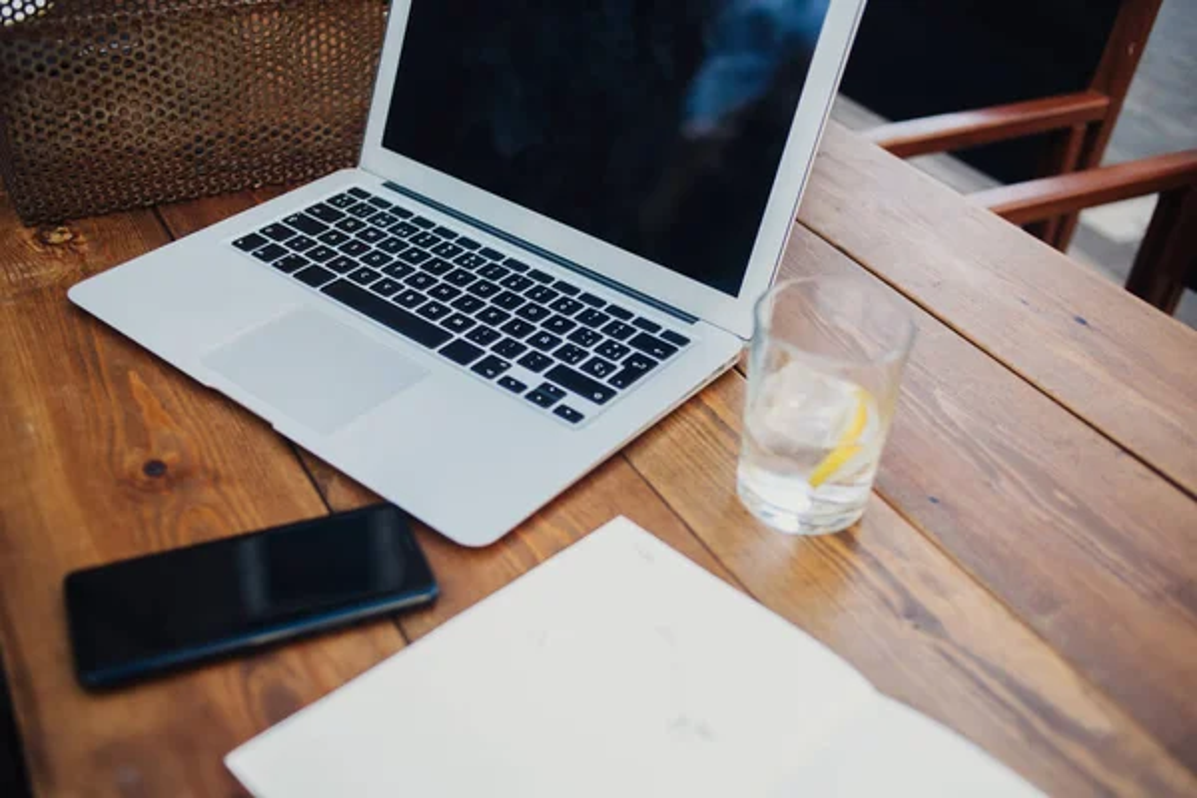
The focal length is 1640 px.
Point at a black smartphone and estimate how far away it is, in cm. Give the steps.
Position in the image: (240, 593)
Edge pixels: (72, 633), (419, 553)
Apparent span = sqrt((419 - 72)^2 + (633 - 553)^2) = 356 px
Actual span ≈ 15.5 cm
Depth = focal length * actual span / apparent span = 1640 * 15.5 / 356 = 71.4 cm
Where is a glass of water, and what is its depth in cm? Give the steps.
Position in the image: (820, 399)
Edge pixels: (793, 533), (846, 278)
Apparent span = sqrt((846 - 793)^2 + (533 - 278)^2) = 260 px
Actual span ≈ 12.3 cm
Depth = focal length * actual span / apparent span = 1640 * 12.3 / 260 = 77.6 cm
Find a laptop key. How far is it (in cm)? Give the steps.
Position in the image: (388, 314)
Edge pixels: (326, 286), (445, 342)
Apparent span = sqrt((445 - 326)^2 + (342 - 286)^2) = 132 px
Actual span ≈ 7.0 cm
Depth = focal length * actual span / apparent span = 1640 * 7.0 / 132 = 87.0 cm
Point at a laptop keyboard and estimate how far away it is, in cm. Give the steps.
Position in the image: (467, 304)
Edge pixels: (268, 224), (651, 372)
Apparent span = sqrt((651 - 268)^2 + (372 - 224)^2) = 411 px
Actual span ≈ 22.1 cm
Depth = focal length * actual span / apparent span = 1640 * 22.1 / 411 = 88.2 cm
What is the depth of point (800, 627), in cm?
73.1
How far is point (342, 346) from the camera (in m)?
0.86
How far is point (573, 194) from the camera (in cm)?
90.4
